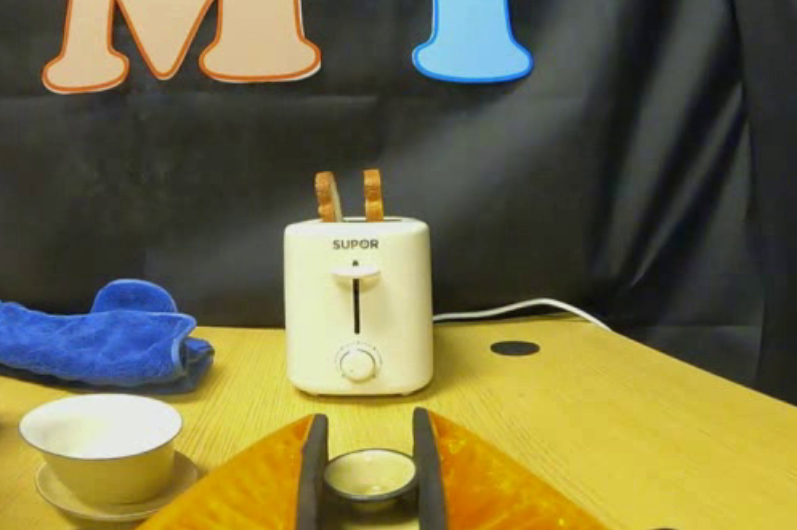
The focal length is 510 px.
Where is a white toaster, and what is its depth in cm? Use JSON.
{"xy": [358, 266], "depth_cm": 41.3}
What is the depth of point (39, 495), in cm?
20.6
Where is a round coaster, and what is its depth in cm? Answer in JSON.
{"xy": [52, 490], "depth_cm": 20.0}
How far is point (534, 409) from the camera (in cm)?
37.9
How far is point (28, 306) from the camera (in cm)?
63.8
